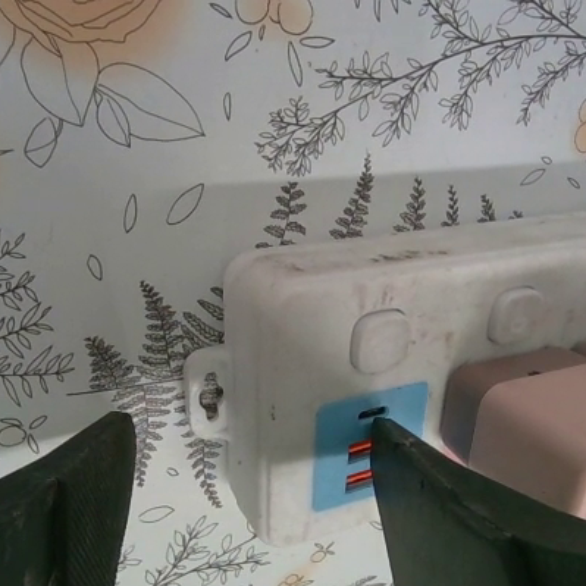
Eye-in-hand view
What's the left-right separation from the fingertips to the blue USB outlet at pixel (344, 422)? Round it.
Right: 1 inch
